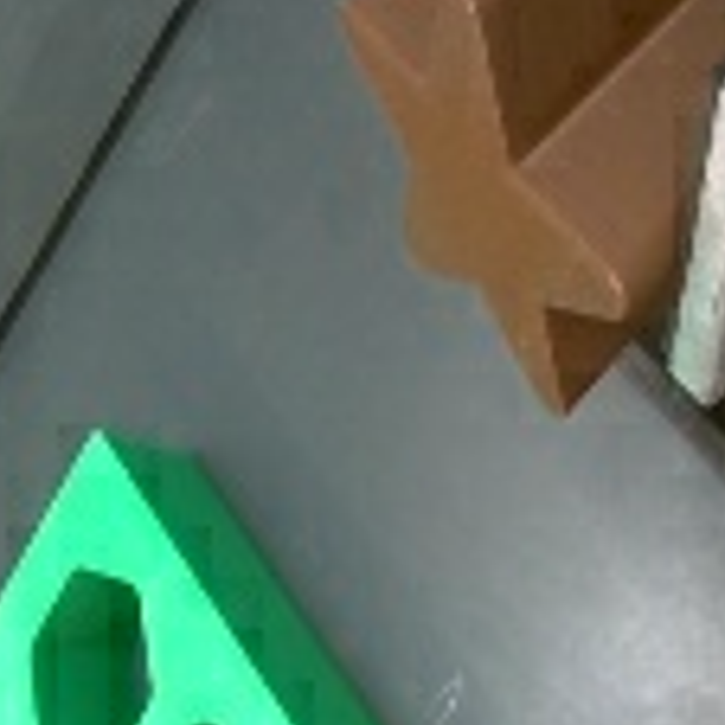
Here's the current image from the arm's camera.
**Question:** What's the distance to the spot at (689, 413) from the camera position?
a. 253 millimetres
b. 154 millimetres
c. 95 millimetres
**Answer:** a

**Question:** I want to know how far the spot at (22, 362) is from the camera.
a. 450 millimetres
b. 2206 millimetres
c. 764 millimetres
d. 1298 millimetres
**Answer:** a

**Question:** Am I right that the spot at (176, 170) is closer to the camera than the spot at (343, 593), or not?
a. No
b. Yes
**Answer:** a

